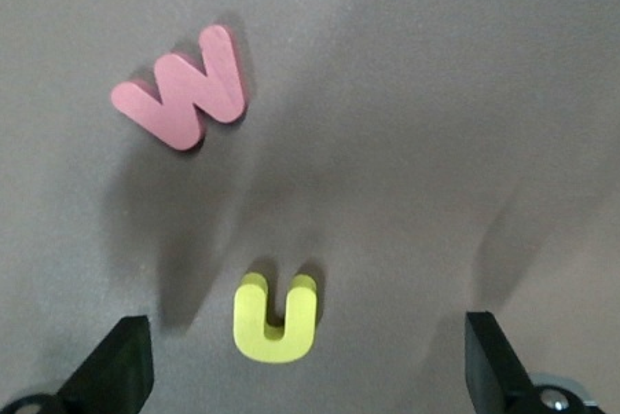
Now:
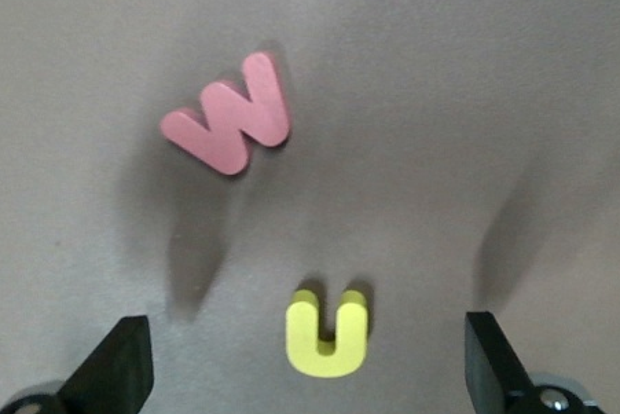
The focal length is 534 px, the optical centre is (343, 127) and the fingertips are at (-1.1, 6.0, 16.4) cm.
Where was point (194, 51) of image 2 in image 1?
[151, 22]
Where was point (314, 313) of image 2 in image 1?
[263, 296]
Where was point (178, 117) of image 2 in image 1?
[129, 88]
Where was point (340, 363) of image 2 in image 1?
[287, 348]
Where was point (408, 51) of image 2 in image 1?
[387, 40]
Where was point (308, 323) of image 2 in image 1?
[257, 307]
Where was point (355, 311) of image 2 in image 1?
[305, 295]
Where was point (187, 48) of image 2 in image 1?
[144, 19]
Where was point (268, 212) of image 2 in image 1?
[221, 191]
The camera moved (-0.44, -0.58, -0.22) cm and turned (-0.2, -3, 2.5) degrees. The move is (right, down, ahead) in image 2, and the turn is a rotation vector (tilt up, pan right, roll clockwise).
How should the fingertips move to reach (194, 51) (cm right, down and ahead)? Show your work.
Same point in image 1: (151, 22)
Lens distortion: small
With the camera's turn undone = (151, 22) rotated by (0.2, 3, -2.5) degrees = (178, 30)
Shift in y = 30 - 51 = -21 px
Pixels from centre = 30 - 127 = -97 px
Depth = (focal length * move down - pixels from centre * move ahead) / shift = (534 * (-0.58) - (-97) * (-0.22)) / (-21) = (-309.72 - 21.34) / (-21) = -331.06 / (-21) = 15.8 cm
Right of the camera = (x - centre x) * depth / focal length = (194 - 343) * 15.8 / 534 = -4.4 cm
Down from the camera = (y - centre y) * depth / focal length = (51 - 127) * 15.8 / 534 = -2.2 cm
Offset = (right, down, depth) - fingertips = (-4.4, -2.2, 15.8) - (-1.1, 6.0, 16.4) = (-3.3, -8.2, -0.6) cm
Would closing now pinch that exact spot? no
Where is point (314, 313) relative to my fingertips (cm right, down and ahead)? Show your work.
Same point in image 1: (263, 296)
Lens distortion: small
With the camera's turn undone = (263, 296) rotated by (0.2, 3, -2.5) degrees = (299, 296)
Shift in y = 296 - 313 = -17 px
Pixels from centre = 296 - 127 = 169 px
Depth = (focal length * move down - pixels from centre * move ahead) / shift = (534 * (-0.58) - 169 * (-0.22)) / (-17) = (-309.72 - (-37.18)) / (-17) = -272.54 / (-17) = 16.0 cm
Right of the camera = (x - centre x) * depth / focal length = (314 - 343) * 16.0 / 534 = -0.9 cm
Down from the camera = (y - centre y) * depth / focal length = (313 - 127) * 16.0 / 534 = 5.6 cm
Offset = (right, down, depth) - fingertips = (-0.9, 5.6, 16.0) - (-1.1, 6.0, 16.4) = (0.2, -0.4, -0.4) cm
Would closing now pinch that exact spot? yes
